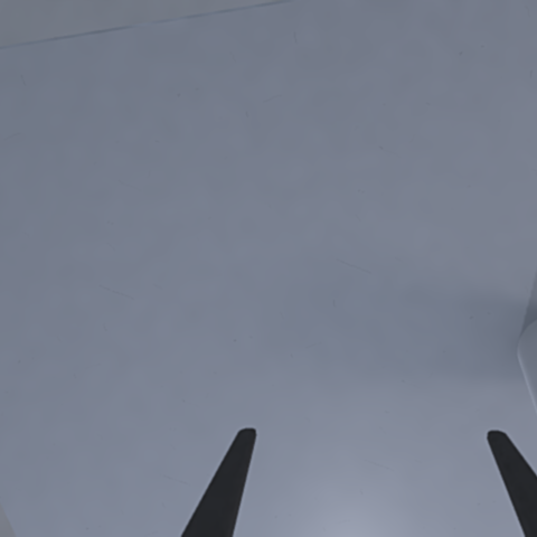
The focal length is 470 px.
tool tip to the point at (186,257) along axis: 20.3 cm
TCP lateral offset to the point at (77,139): left 19.5 cm
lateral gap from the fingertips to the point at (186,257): left 12.8 cm
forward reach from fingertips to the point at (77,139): 20.7 cm
